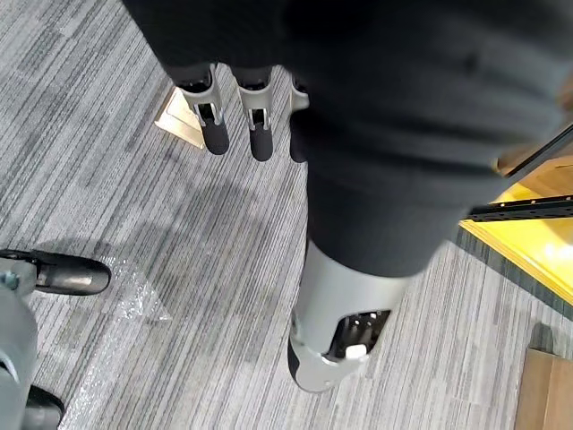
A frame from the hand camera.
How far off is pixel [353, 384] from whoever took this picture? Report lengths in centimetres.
about 70.6 centimetres
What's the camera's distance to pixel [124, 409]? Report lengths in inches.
about 20.5 inches
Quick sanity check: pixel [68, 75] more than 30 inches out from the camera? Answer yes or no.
no
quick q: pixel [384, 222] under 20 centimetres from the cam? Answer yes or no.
yes
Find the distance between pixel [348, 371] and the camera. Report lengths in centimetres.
about 14.0 centimetres
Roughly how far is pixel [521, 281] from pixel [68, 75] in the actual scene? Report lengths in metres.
about 1.569 metres
